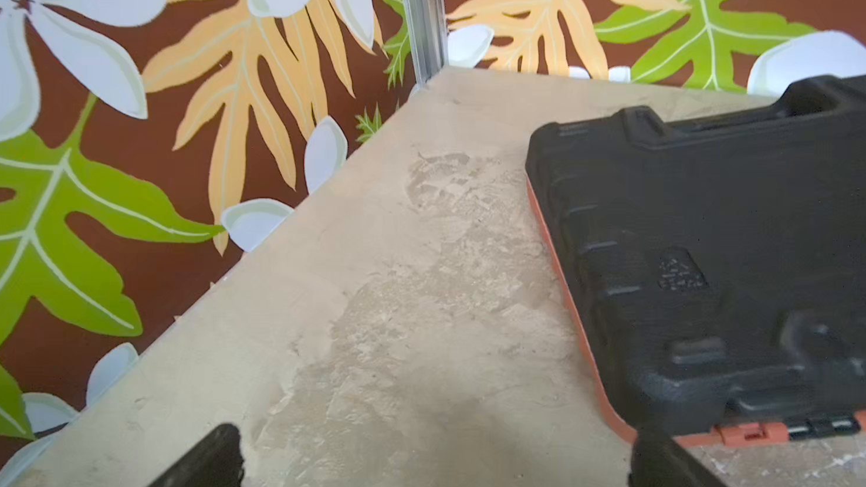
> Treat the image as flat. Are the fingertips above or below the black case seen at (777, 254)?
In the image, the fingertips are below the black case seen at (777, 254).
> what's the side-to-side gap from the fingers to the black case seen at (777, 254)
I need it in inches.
From here, 6.0 inches right.
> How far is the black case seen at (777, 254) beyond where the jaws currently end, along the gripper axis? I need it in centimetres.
About 8.8 centimetres, forward only.
